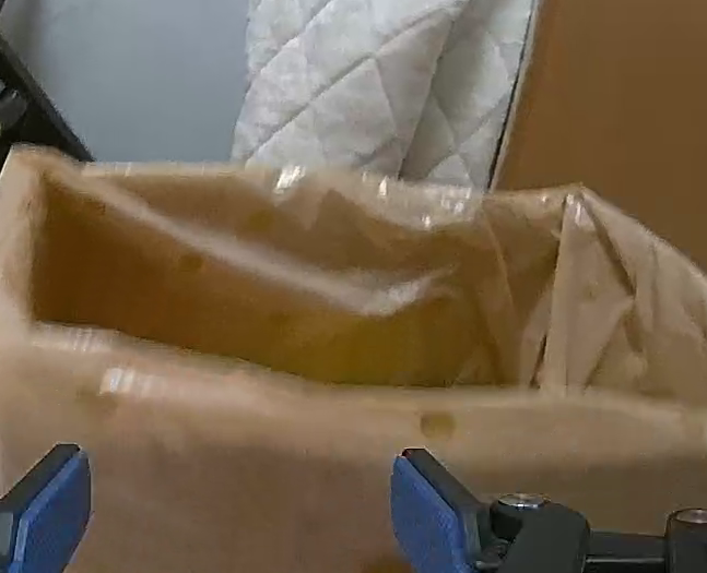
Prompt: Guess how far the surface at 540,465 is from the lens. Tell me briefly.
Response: I'd estimate 21.1 cm.

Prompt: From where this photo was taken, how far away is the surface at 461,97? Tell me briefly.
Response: Depth: 80.9 cm.

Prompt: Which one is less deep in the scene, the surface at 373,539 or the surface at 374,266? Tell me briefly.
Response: That's the surface at 373,539.

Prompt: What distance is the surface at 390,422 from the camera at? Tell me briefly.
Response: Roughly 19.5 cm.

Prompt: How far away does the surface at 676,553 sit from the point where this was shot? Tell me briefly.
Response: Looks like 8.6 cm.

